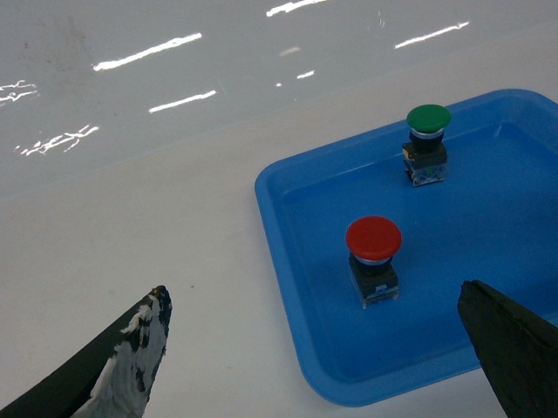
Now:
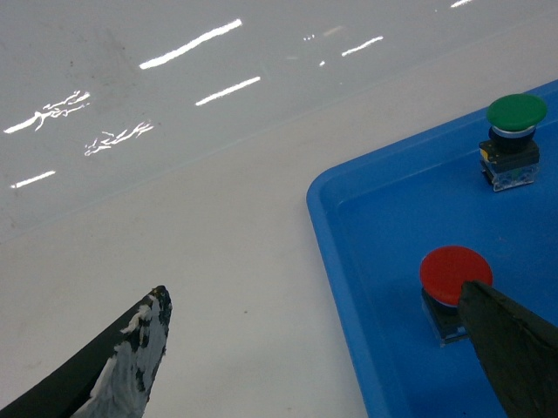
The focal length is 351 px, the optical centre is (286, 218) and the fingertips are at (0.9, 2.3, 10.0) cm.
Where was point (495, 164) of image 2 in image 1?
[414, 161]
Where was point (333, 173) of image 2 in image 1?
[279, 165]
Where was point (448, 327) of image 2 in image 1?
[368, 287]
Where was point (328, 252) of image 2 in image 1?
[272, 233]
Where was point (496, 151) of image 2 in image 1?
[415, 150]
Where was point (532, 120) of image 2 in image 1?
[440, 124]
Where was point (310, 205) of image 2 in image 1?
[258, 192]
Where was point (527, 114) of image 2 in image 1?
[436, 119]
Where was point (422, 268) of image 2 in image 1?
[348, 233]
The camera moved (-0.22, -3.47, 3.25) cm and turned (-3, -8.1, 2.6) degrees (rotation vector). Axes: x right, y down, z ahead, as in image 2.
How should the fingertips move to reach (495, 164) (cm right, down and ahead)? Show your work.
Match in image 1: (414, 161)
Lens distortion: small
Corrected for the turn = (414, 161) rotated by (3, 8.1, -2.6) degrees = (472, 130)
Disparity in y = 130 - 164 = -34 px
Pixels from centre = 130 - 218 = -88 px
Depth = (focal length * move down - pixels from centre * move ahead) / disparity = (351 * (-3.47) - (-88) * 3.25) / (-34) = (-1217.97 - (-286)) / (-34) = -931.97 / (-34) = 27.4 cm
Right of the camera: about 16.4 cm
Down from the camera: about -4.4 cm
Offset = (right, down, depth) - fingertips = (16.4, -4.4, 27.4) - (0.9, 2.3, 10.0) = (15.5, -6.7, 17.4) cm
Would the fingertips close on that exact spot? no
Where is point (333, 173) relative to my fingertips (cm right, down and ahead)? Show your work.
Match in image 1: (279, 165)
Lens distortion: small
Corrected for the turn = (279, 165) rotated by (3, 8.1, -2.6) degrees = (326, 145)
Disparity in y = 145 - 173 = -28 px
Pixels from centre = 145 - 218 = -73 px
Depth = (focal length * move down - pixels from centre * move ahead) / disparity = (351 * (-3.47) - (-73) * 3.25) / (-28) = (-1217.97 - (-237.25)) / (-28) = -980.72 / (-28) = 35.0 cm
Right of the camera = (x - centre x) * depth / focal length = (333 - 286) * 35.0 / 351 = 4.7 cm
Down from the camera = (y - centre y) * depth / focal length = (173 - 218) * 35.0 / 351 = -4.5 cm
Offset = (right, down, depth) - fingertips = (4.7, -4.5, 35.0) - (0.9, 2.3, 10.0) = (3.8, -6.8, 25.0) cm
Would the fingertips close on that exact spot? no
